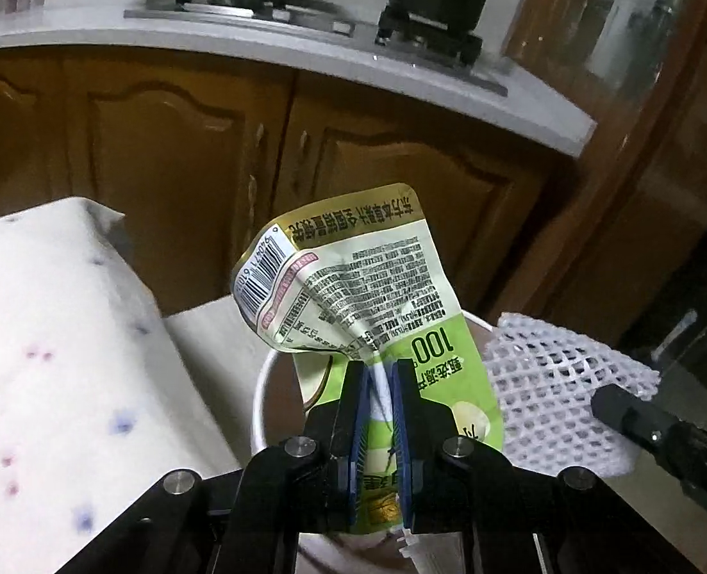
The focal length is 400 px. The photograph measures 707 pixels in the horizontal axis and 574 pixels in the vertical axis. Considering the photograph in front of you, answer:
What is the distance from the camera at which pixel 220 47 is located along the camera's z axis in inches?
18.91

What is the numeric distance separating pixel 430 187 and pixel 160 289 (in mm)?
629

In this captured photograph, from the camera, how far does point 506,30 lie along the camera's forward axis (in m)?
0.885

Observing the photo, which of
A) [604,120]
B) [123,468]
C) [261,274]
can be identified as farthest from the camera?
[604,120]

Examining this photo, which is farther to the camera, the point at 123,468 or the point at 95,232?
the point at 95,232

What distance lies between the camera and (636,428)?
130mm

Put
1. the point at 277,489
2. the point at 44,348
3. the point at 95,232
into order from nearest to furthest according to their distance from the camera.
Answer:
the point at 277,489 < the point at 44,348 < the point at 95,232

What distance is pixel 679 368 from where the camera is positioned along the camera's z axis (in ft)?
2.707

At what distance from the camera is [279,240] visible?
0.387 ft

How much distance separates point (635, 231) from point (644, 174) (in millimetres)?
108

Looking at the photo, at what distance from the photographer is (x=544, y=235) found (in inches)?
27.30

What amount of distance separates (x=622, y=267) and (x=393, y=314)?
0.643m

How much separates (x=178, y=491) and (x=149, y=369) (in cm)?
18.5

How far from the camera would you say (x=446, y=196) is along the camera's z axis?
656 millimetres

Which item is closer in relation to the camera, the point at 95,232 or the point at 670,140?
the point at 95,232

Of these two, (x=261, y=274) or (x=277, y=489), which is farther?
(x=261, y=274)

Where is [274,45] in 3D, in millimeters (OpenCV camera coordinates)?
(-118, -340, 480)

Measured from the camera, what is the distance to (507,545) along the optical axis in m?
0.050

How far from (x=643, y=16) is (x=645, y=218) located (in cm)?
39.6

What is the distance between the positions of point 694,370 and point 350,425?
3.892 ft

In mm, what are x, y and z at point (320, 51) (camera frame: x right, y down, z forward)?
(-51, -337, 497)

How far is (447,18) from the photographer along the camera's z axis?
0.657m

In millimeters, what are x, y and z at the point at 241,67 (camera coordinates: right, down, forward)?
(-175, -329, 517)
